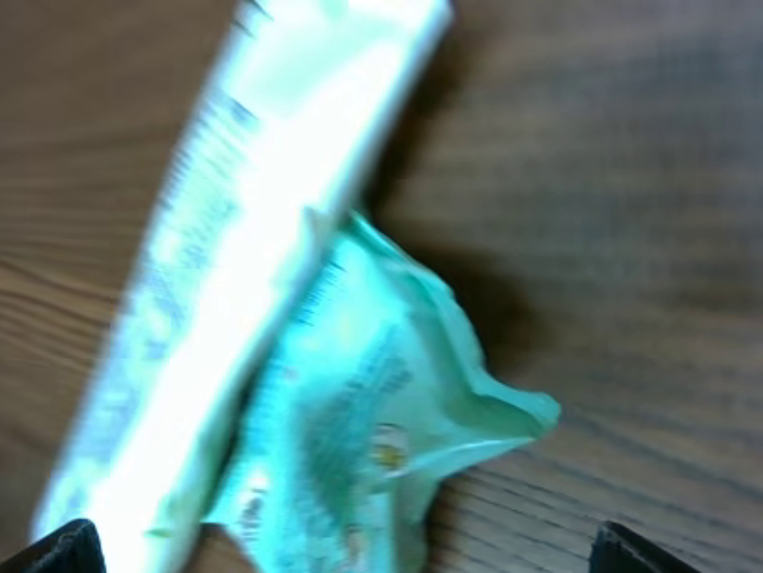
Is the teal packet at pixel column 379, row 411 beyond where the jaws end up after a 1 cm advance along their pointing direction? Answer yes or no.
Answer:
Yes.
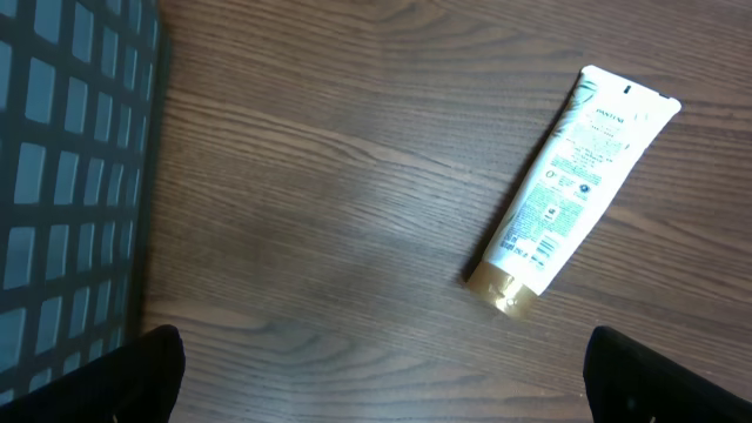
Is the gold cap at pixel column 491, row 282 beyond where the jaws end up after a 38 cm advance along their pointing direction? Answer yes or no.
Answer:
No.
